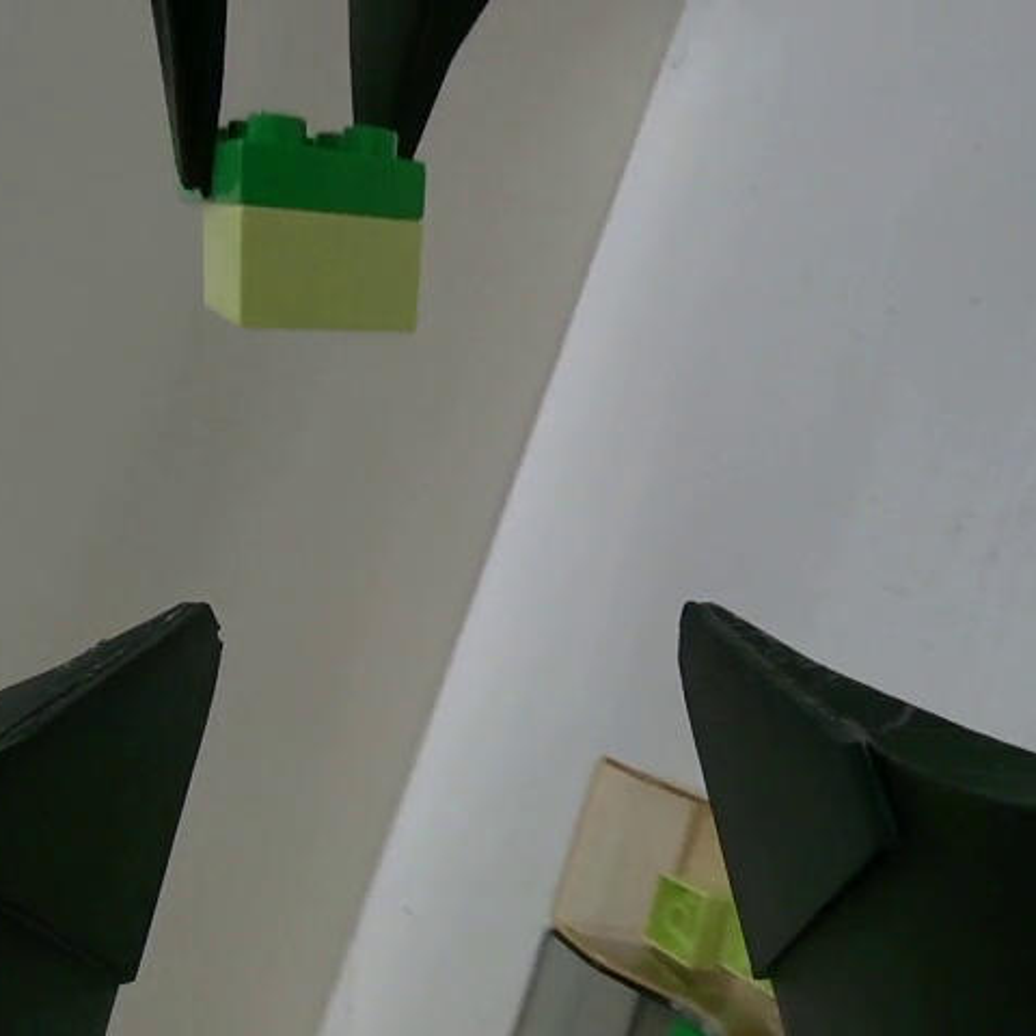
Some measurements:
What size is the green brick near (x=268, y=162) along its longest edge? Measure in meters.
0.035 meters
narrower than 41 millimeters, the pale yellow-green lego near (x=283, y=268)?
yes
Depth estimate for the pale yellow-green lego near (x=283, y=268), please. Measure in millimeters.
139 millimeters
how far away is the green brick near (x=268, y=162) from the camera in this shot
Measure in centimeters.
13.3 centimeters
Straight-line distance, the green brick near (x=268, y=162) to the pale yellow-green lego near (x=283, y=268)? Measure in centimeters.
1.6 centimeters
